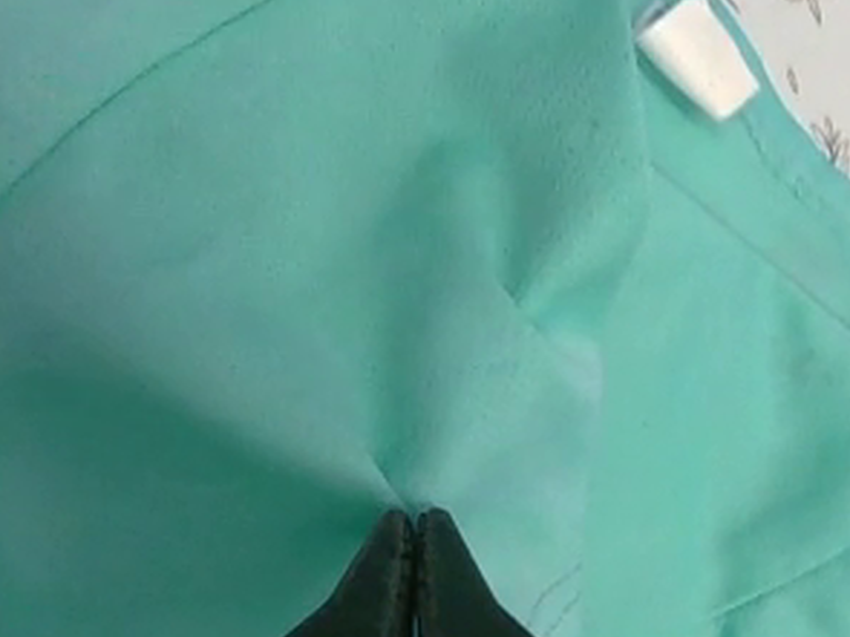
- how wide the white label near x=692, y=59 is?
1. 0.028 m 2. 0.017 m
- 2
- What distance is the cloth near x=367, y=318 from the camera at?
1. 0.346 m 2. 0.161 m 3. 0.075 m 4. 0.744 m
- 2
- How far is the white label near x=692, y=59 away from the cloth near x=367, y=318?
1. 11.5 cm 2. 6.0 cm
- 1
